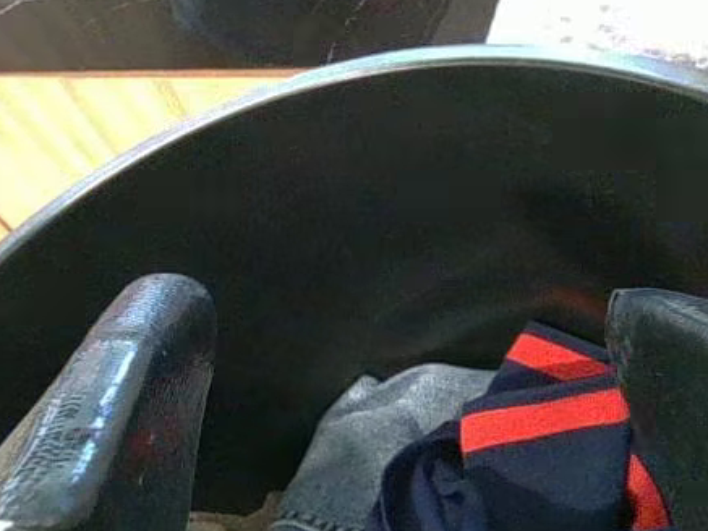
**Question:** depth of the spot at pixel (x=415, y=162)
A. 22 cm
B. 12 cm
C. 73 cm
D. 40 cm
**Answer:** A

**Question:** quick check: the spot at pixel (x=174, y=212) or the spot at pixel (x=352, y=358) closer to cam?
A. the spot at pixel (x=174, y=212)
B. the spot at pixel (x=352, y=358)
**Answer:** A

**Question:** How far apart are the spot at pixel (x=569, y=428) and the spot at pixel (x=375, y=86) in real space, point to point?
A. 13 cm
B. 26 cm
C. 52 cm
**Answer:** A

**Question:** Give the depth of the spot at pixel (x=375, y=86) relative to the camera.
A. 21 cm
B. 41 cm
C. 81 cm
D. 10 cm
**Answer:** A

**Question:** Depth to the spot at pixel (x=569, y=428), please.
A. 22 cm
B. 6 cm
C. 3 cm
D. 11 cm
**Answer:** A

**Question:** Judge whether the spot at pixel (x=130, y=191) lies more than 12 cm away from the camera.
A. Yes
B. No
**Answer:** A

